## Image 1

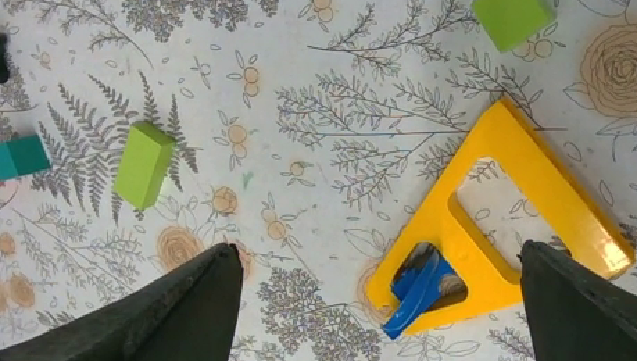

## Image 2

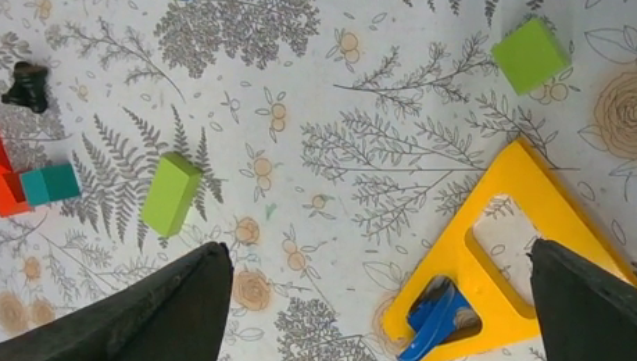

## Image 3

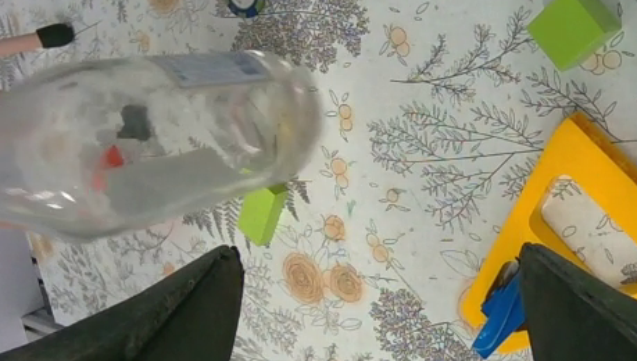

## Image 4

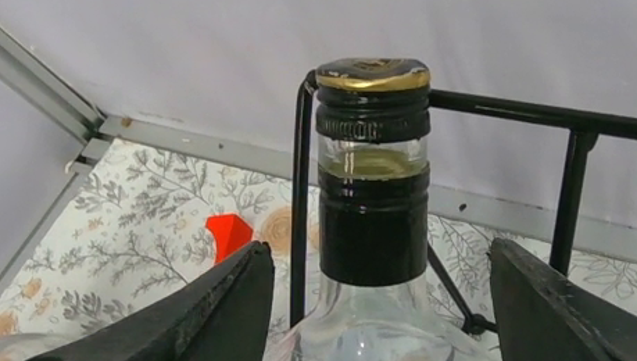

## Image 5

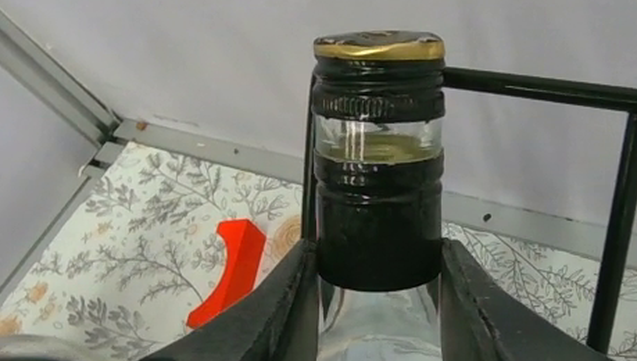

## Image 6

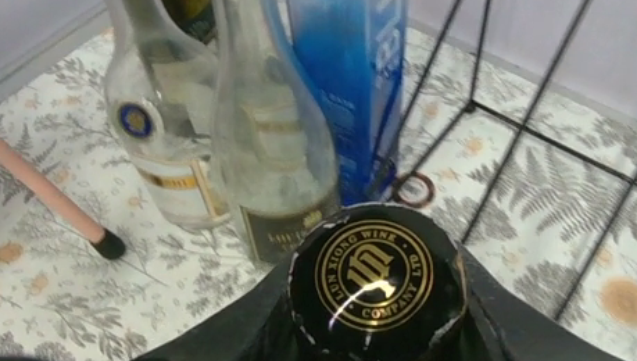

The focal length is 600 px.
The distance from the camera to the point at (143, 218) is 54.1 centimetres.
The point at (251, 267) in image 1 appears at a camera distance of 37.9 centimetres.
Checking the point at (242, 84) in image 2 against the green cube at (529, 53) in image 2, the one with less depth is the green cube at (529, 53) in image 2.
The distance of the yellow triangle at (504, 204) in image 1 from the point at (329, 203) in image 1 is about 9.9 centimetres.
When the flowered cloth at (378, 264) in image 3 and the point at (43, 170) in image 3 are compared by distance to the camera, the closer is the point at (43, 170) in image 3.
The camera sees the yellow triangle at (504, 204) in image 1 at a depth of 29.1 centimetres.
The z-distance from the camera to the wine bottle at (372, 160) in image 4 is 14.7 centimetres.
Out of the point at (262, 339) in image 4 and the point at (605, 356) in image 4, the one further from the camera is the point at (262, 339) in image 4.
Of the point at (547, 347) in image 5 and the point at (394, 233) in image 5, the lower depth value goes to the point at (547, 347) in image 5.
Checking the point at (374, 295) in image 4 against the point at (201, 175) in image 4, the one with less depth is the point at (374, 295) in image 4.
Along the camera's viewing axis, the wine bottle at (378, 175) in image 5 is 13.3 centimetres out.
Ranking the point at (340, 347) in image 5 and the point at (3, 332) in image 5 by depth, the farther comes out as the point at (3, 332) in image 5.
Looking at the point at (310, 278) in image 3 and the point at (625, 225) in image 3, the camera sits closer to the point at (625, 225) in image 3.
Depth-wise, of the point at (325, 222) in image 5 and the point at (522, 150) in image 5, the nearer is the point at (325, 222) in image 5.
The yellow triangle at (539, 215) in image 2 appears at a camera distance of 27.8 centimetres.
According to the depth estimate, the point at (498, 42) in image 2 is 28.8 centimetres from the camera.
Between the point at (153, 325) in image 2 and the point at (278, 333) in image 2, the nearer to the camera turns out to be the point at (153, 325) in image 2.
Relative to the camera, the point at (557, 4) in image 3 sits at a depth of 24.0 centimetres.
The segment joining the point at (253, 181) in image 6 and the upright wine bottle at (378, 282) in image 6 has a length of 27.2 centimetres.
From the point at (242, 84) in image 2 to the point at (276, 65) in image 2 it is 2.7 centimetres.
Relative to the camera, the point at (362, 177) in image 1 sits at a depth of 32.6 centimetres.
